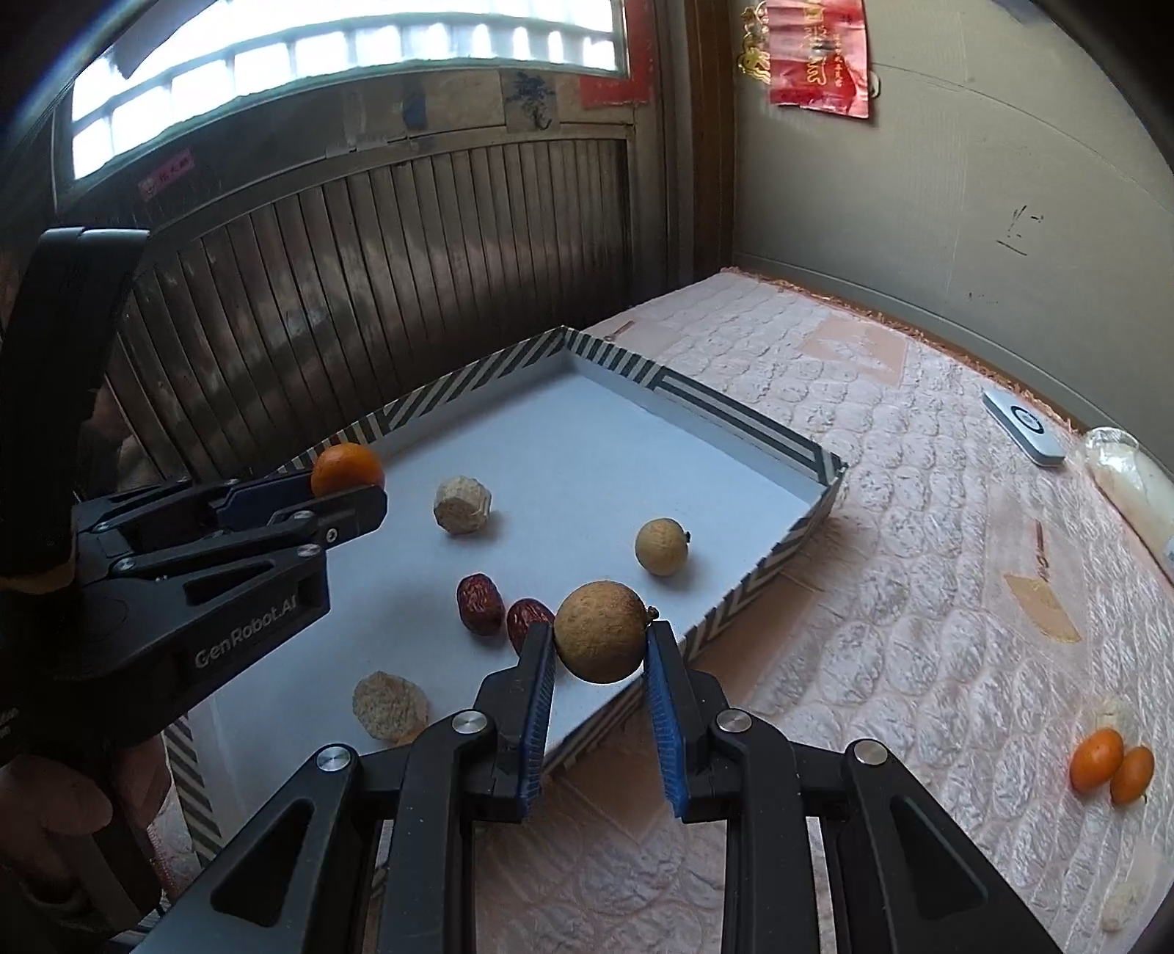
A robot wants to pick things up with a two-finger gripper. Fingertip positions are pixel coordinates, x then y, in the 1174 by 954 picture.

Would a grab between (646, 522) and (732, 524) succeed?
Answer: No

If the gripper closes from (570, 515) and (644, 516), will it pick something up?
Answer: No

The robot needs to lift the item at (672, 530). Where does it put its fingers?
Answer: [[613, 564], [705, 559]]

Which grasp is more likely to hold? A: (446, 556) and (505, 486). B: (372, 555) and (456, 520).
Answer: A

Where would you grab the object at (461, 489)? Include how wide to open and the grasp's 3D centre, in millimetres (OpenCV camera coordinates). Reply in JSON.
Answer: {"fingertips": [[423, 533], [508, 498]], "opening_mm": 48, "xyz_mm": [-63, -3, 226]}

